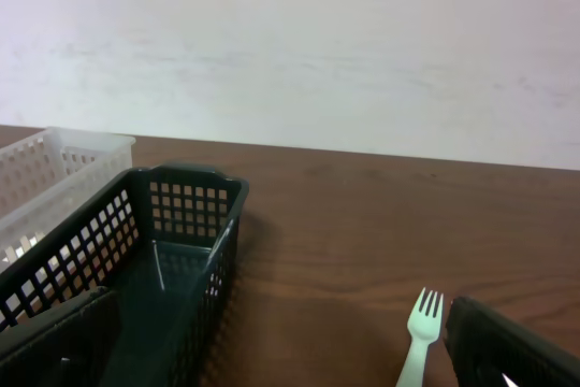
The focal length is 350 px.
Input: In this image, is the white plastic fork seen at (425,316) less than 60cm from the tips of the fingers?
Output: yes
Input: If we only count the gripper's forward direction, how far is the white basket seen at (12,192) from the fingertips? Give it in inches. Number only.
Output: 10.4
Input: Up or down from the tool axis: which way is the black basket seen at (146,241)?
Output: down
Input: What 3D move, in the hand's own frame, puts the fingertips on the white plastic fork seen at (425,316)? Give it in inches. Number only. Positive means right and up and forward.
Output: +5.0, -6.1, +6.4
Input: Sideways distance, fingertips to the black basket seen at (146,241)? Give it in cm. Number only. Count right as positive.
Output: -14.6
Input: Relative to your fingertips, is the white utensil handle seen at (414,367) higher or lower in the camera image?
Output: lower
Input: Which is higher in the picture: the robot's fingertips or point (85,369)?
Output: the robot's fingertips
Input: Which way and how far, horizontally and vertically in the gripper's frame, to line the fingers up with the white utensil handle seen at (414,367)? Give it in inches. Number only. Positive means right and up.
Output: +4.0, -6.3
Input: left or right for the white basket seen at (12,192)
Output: left
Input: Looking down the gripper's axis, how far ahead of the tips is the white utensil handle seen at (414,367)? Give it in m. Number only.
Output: 0.114
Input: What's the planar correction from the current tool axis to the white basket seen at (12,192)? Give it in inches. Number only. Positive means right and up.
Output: -11.4, -3.3
